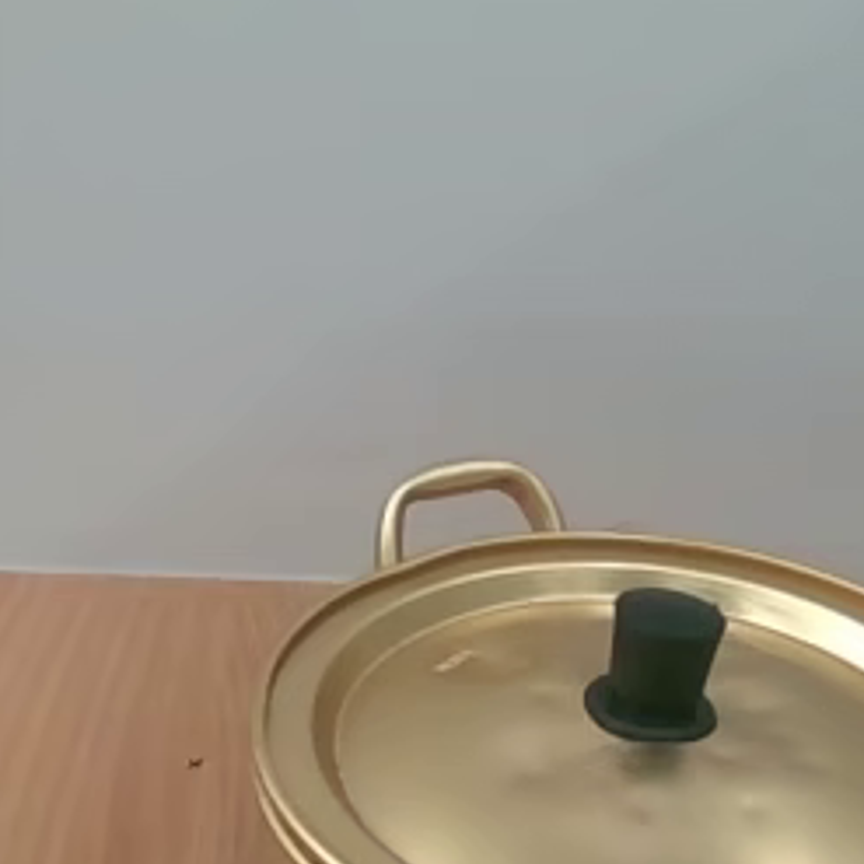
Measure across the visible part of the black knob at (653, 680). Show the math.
Actual span ≈ 3.2 cm
Opposite edges: (647, 743), (662, 590)
Span in the image = sqrt((662 - 647)^2 + (743 - 590)^2) = 154 px
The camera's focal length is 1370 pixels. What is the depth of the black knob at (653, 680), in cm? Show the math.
Depth = focal length * actual span / span in the image = 1370 * 3.2 / 154 = 28.5 cm
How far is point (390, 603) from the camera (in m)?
0.334
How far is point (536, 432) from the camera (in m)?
0.473
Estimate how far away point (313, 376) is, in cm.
46.3
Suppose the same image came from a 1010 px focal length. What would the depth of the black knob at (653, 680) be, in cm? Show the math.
Depth = focal length * actual span / span in the image = 1010 * 3.2 / 154 = 21.0 cm
